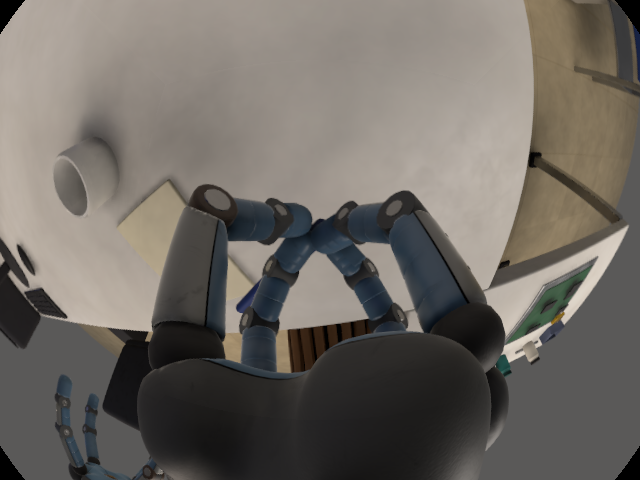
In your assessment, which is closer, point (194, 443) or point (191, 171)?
point (194, 443)

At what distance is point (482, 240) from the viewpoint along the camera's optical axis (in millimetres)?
315

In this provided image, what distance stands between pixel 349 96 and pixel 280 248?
16.5cm

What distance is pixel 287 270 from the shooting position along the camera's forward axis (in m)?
0.153

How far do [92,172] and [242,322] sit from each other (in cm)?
26.5

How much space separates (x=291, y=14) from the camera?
141 mm

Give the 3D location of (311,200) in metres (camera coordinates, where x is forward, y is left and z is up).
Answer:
(0.269, 0.010, 0.047)

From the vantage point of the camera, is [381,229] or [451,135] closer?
[381,229]

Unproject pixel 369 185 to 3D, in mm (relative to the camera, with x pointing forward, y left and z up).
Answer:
(259, -58, 64)

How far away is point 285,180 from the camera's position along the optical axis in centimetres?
25.3

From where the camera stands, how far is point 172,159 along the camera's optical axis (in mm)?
225

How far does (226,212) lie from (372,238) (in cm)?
7.0

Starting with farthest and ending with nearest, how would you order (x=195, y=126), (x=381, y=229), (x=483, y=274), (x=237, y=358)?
1. (x=237, y=358)
2. (x=483, y=274)
3. (x=195, y=126)
4. (x=381, y=229)

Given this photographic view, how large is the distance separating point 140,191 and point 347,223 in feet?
0.972

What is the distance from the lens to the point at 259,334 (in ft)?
0.432

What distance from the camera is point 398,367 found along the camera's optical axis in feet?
0.091

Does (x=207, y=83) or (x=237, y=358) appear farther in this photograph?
(x=237, y=358)

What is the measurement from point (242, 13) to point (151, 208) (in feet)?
0.869

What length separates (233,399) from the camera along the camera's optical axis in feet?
0.126

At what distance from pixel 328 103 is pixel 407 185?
0.133 metres

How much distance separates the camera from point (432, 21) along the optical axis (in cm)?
13.8

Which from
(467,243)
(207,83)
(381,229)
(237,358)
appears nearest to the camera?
(381,229)

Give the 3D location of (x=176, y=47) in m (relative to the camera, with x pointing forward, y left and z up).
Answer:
(0.146, 0.151, 0.203)
